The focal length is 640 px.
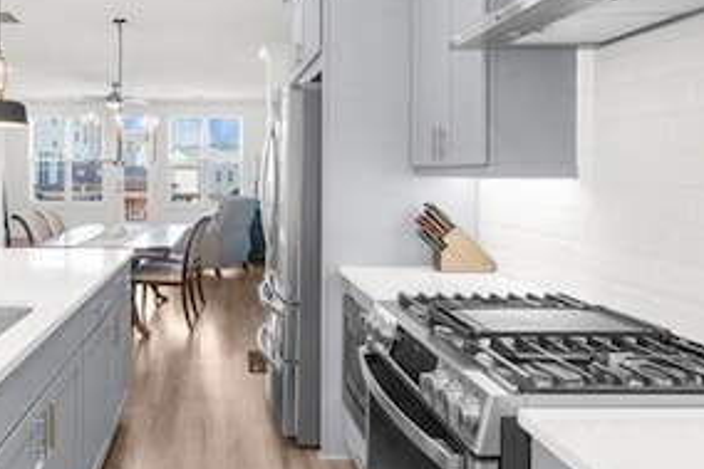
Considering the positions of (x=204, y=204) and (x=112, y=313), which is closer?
(x=112, y=313)

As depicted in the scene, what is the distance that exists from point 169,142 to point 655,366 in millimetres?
9695

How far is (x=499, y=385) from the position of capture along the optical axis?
4.55 feet

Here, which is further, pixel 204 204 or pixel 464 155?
pixel 204 204

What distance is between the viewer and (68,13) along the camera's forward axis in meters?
4.84

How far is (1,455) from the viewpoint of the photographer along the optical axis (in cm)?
135

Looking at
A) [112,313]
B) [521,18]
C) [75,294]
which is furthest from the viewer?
[112,313]

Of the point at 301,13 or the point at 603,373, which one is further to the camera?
the point at 301,13

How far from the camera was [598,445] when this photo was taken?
3.88ft

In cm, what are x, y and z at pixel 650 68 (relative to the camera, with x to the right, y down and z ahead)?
(81, -48, 200)

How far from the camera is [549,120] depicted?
7.68ft

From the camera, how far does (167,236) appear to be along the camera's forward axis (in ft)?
20.5

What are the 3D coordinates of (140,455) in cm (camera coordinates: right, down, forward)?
(-103, 105, 298)

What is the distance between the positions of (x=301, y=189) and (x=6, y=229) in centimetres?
559

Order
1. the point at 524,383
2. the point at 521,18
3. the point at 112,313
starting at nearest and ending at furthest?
1. the point at 524,383
2. the point at 521,18
3. the point at 112,313

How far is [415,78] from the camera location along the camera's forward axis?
2958 millimetres

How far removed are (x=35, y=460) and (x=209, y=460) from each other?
4.82 ft

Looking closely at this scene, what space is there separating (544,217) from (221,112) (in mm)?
8576

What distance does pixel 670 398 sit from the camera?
4.57ft

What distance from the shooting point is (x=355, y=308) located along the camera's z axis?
2726 mm

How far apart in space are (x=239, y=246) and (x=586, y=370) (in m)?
7.53

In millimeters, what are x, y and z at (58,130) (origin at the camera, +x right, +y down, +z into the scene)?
(-5048, -1778, 10068)

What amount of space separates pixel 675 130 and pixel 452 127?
2.63 ft
